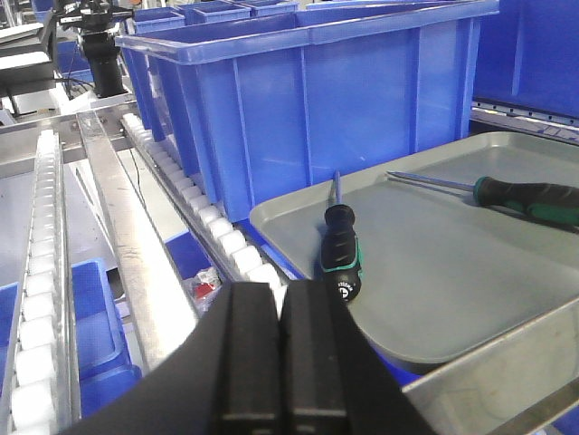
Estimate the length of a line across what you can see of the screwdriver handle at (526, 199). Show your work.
True span: about 2.5 cm
Edge pixels: (525, 212), (529, 183)
Span in pixels = sqrt((529 - 525)^2 + (212 - 183)^2) = 29 px
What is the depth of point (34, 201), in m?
0.577
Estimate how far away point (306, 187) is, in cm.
46.5
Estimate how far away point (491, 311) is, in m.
0.280
